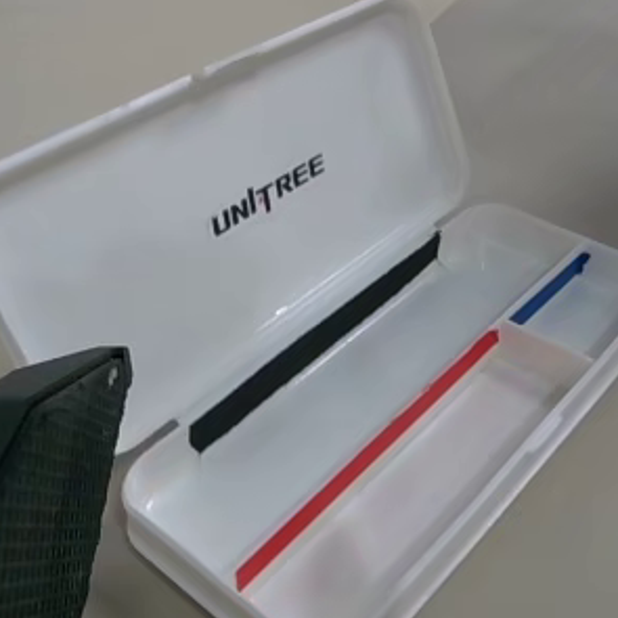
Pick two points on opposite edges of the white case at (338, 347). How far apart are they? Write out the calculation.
Actual span ≈ 15.2 cm
Opposite edges: (117, 109), (495, 516)
Apparent span = √((495 - 117)² + (516 - 109)²) = 555 px
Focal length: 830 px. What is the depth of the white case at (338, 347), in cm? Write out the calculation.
Depth = focal length · actual span / apparent span = 830 · 15.2 / 555 = 22.7 cm
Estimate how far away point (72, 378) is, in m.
0.09
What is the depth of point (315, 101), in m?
0.28
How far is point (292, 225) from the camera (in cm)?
28.3
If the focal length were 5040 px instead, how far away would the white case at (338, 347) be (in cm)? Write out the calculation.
Depth = focal length · actual span / apparent span = 5040 · 15.2 / 555 = 138.0 cm
